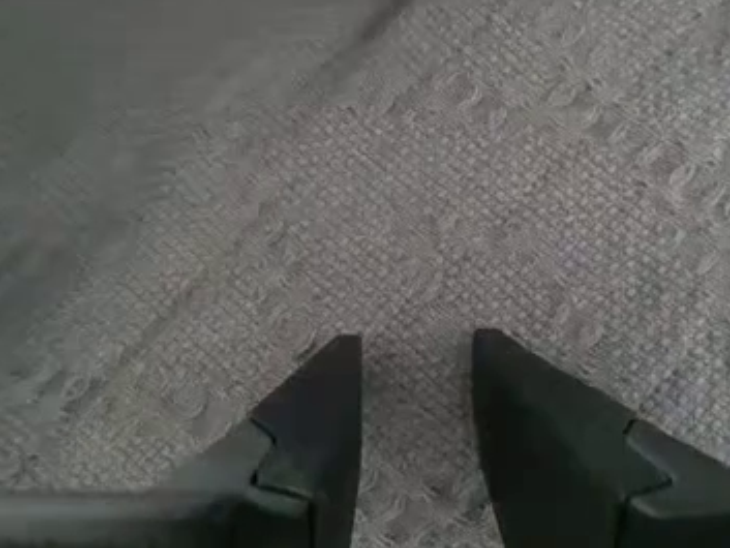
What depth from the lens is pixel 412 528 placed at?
10.5 cm

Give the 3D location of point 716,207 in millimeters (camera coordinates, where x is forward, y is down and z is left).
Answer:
(109, -11, -58)

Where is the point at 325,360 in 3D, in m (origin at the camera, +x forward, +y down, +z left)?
(0.090, 0.012, 0.005)

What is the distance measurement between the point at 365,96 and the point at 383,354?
0.05m

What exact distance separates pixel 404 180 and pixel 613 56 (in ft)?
0.14

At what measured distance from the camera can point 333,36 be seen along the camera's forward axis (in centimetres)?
12.3

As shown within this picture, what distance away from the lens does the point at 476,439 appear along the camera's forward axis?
0.351 feet

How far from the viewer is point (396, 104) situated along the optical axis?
0.392ft

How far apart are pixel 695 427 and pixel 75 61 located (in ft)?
0.42

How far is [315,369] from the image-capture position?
0.288ft

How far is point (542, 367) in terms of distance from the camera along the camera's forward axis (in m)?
0.09

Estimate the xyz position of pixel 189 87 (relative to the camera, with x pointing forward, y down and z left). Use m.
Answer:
(0.124, -0.035, 0.033)

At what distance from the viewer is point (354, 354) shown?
9.3 cm

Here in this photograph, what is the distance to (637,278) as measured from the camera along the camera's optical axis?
0.355 ft

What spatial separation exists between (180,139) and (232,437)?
0.07 m

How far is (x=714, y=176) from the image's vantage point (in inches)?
4.34

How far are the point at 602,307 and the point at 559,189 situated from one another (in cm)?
2.1

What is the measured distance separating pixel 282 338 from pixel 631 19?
0.08 metres
